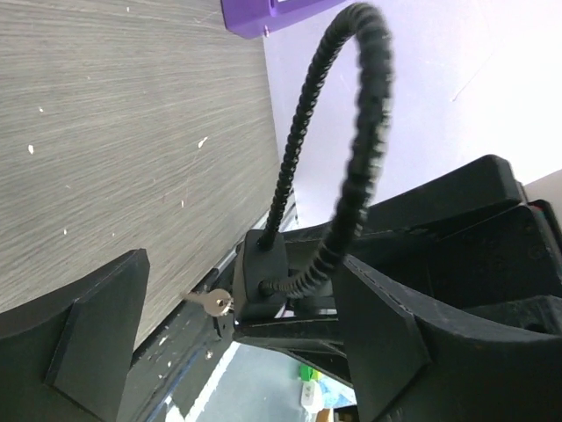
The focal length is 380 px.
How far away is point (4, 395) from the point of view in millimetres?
57

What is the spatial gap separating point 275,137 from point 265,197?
5.17 inches

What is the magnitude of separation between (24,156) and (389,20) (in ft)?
2.03

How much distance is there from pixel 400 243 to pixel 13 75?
253 mm

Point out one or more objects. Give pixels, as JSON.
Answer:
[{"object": "stiff cable", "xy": [366, 149]}]

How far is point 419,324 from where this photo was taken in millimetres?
79

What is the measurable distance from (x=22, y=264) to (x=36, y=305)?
7.20 inches

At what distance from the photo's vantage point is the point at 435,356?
0.07 m

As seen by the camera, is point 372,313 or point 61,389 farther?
point 372,313

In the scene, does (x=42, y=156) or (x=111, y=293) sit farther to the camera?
(x=42, y=156)

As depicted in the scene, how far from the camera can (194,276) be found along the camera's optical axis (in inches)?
17.00

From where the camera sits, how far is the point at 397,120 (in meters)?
0.71

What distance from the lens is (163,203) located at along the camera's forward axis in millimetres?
379

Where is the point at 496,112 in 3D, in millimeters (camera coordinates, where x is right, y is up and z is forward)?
(360, 166, 669)

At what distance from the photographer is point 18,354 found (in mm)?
59

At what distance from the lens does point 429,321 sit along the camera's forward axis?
0.08m

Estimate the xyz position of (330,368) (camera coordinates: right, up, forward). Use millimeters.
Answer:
(24, -77, 186)

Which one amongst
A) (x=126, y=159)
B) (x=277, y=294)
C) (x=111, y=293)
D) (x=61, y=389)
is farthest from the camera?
(x=126, y=159)
